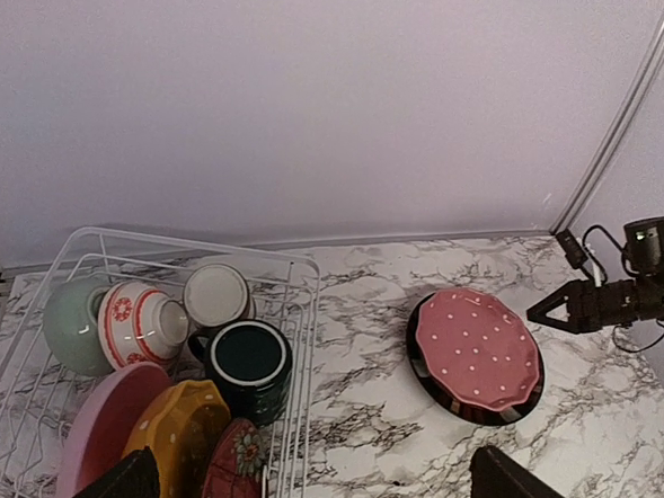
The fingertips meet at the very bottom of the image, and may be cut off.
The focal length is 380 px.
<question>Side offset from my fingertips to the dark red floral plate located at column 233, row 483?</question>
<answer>left by 61 millimeters</answer>
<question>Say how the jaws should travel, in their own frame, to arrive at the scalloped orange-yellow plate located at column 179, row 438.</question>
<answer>left by 88 millimeters; down by 104 millimeters; forward by 100 millimeters</answer>
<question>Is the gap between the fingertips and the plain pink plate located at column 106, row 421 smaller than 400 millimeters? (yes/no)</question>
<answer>yes</answer>
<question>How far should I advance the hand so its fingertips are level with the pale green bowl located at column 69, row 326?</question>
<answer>approximately 227 millimeters</answer>
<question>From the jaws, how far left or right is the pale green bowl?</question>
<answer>left by 254 millimeters</answer>
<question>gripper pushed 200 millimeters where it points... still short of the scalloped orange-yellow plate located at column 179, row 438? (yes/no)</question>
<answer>no</answer>
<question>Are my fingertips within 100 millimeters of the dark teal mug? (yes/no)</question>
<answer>no</answer>
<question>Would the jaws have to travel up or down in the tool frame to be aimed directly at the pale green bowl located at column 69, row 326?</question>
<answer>down</answer>
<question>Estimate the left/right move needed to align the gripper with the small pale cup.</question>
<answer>left by 94 millimeters</answer>
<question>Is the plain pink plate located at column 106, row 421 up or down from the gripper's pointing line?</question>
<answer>down</answer>
